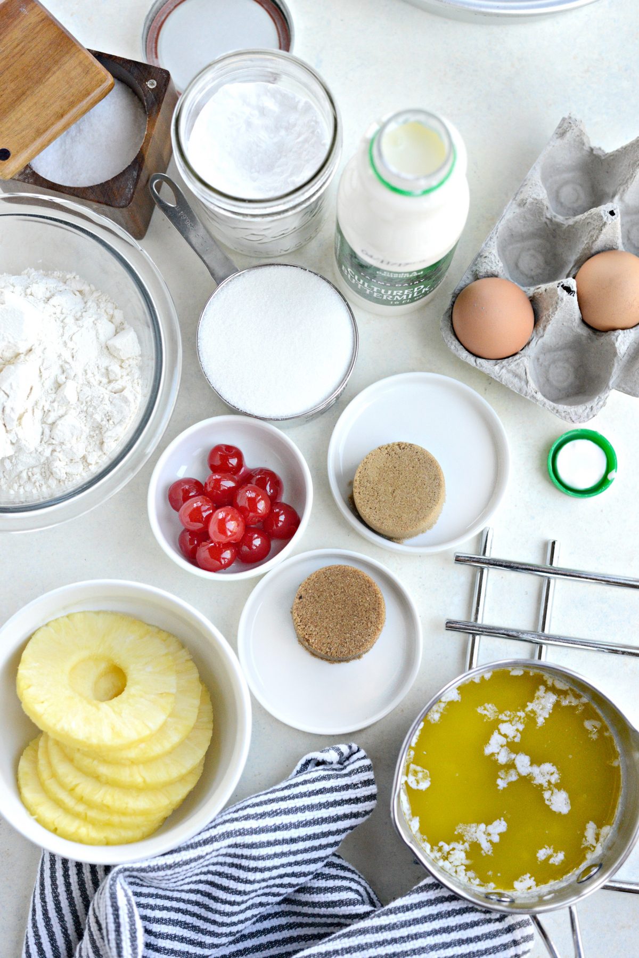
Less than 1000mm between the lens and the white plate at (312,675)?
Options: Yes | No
Yes
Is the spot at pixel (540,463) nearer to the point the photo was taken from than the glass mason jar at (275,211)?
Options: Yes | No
No
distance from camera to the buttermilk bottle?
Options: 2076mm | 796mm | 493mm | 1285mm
493mm
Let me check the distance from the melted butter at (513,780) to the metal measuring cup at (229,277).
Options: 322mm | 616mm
322mm
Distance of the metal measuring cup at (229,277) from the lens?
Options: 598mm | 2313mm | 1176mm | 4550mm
598mm
